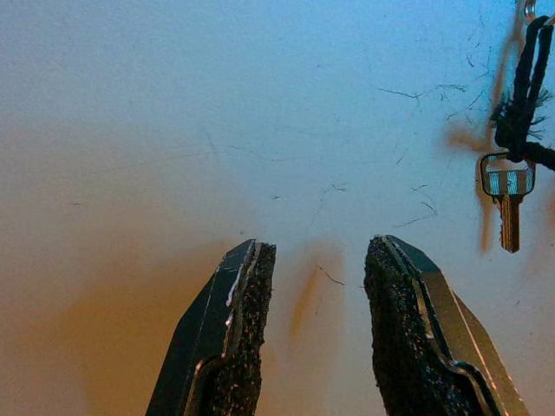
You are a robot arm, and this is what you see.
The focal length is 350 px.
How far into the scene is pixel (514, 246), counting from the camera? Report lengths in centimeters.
14.4 centimeters
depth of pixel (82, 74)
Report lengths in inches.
4.1 inches
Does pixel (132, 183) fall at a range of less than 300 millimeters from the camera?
yep
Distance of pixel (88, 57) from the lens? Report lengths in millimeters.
102 millimeters
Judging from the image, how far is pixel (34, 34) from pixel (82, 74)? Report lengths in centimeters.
1.5 centimeters
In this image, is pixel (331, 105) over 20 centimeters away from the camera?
nope
